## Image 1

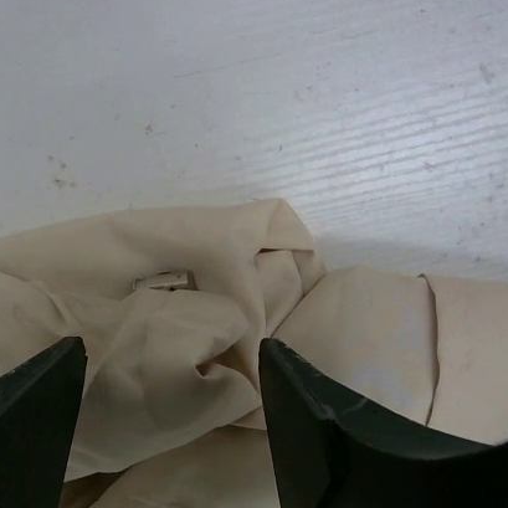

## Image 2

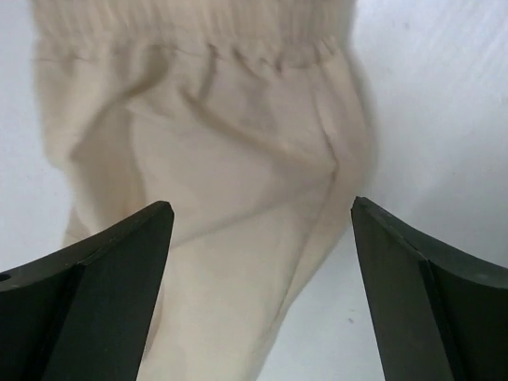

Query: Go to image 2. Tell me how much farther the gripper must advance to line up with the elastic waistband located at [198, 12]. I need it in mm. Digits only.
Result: 121
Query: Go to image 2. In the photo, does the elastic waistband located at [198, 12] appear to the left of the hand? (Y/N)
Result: Y.
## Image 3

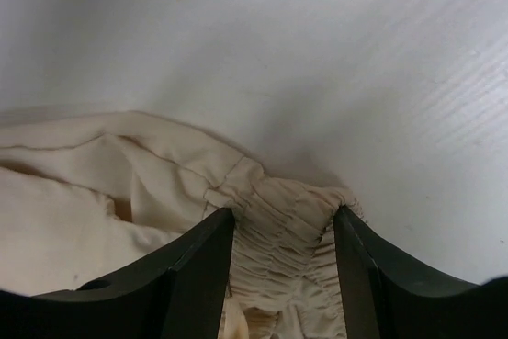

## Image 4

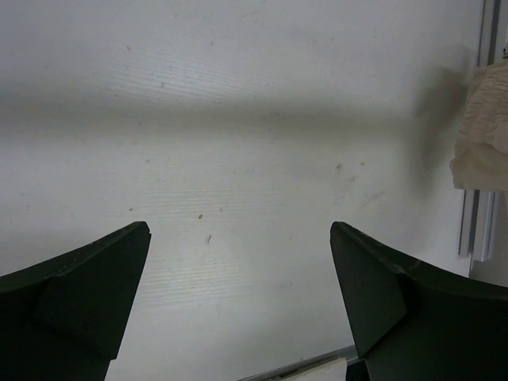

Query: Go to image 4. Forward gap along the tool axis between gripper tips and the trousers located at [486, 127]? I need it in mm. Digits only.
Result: 261
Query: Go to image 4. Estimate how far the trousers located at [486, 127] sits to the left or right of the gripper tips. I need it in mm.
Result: right 329
